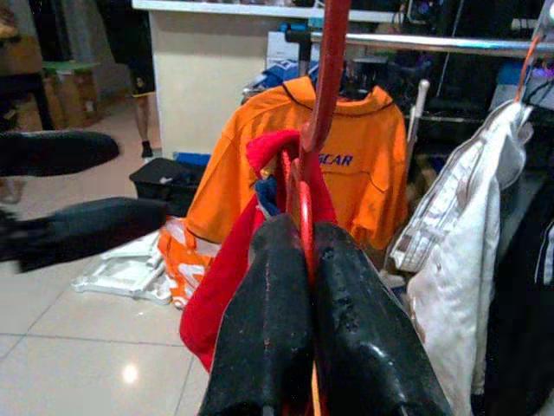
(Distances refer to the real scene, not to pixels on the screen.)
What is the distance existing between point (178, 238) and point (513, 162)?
968mm

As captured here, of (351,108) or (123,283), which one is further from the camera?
(123,283)

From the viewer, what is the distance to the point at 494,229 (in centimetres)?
46.3

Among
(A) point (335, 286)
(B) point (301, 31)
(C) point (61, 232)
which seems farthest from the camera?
(B) point (301, 31)

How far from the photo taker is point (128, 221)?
0.566 ft

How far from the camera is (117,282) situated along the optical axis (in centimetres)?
128.7

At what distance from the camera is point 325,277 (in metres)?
0.069

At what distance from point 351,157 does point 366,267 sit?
678 millimetres

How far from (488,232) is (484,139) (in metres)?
0.143

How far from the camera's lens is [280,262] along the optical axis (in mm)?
70

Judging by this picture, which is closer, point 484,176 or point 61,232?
point 61,232

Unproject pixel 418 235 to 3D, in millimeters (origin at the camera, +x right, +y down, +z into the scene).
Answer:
(249, 58, 627)

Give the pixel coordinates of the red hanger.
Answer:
[323,96]

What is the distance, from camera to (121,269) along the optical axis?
1359 millimetres

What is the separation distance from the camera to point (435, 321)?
525 millimetres

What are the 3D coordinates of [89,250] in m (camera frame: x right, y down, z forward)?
(-0.088, 0.022, 0.164)

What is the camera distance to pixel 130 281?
1290mm

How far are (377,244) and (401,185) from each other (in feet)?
0.480
